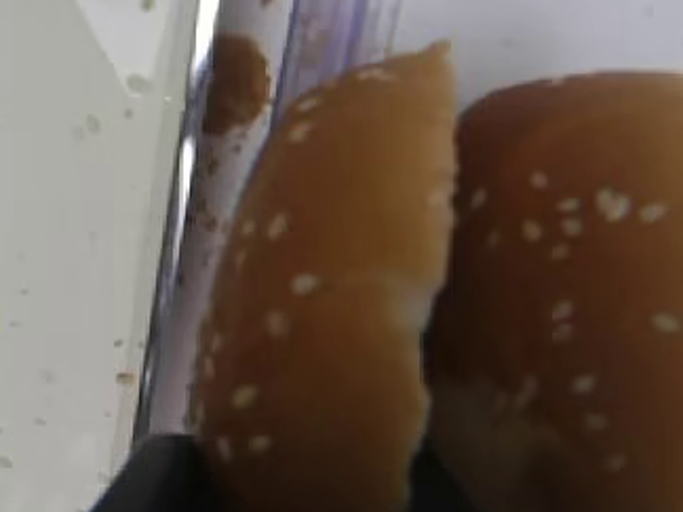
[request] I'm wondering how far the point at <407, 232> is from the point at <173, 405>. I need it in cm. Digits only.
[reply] 11.8
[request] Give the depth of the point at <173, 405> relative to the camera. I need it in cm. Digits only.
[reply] 20.9
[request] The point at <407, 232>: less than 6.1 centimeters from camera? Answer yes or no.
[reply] no
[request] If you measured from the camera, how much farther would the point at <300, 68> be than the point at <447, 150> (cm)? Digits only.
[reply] 7.3
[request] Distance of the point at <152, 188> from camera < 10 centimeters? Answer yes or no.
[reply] no
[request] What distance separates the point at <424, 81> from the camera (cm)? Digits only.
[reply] 11.6
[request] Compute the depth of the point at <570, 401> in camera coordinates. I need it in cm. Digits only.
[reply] 11.3
